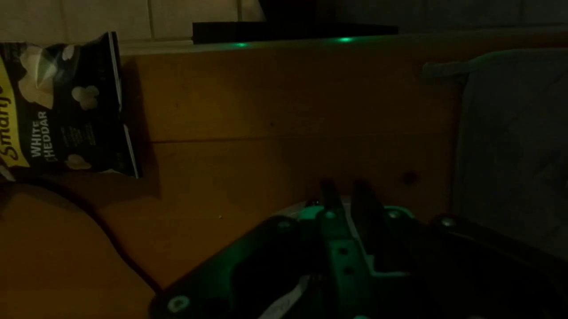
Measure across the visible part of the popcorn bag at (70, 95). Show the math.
Real size ~ 10.4 cm
Edge pixels: (70, 44), (70, 169)
Apparent size = 169 - 44 = 125 px
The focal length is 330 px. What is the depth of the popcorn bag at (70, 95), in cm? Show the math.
Depth = focal length * real size / apparent size = 330 * 10.4 / 125 = 27.5 cm
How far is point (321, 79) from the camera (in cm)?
29.2
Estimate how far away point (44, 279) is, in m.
0.347
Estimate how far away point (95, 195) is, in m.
0.325
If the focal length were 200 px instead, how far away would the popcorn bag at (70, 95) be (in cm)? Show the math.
Depth = focal length * real size / apparent size = 200 * 10.4 / 125 = 16.6 cm
